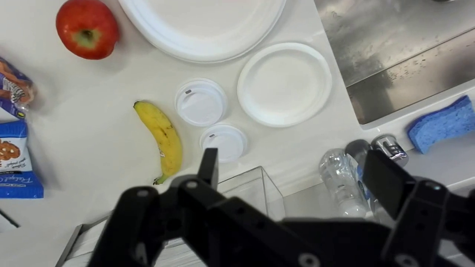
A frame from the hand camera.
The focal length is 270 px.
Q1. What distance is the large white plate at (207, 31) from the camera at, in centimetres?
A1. It's about 39.0cm away.

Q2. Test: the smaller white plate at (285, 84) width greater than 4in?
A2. Yes.

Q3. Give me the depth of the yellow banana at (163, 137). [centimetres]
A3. Close to 46.9cm.

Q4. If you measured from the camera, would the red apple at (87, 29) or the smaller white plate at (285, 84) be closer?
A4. The red apple is nearer the lens.

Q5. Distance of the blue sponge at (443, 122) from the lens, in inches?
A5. About 18.6in.

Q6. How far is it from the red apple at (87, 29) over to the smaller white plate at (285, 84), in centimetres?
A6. Close to 28.5cm.

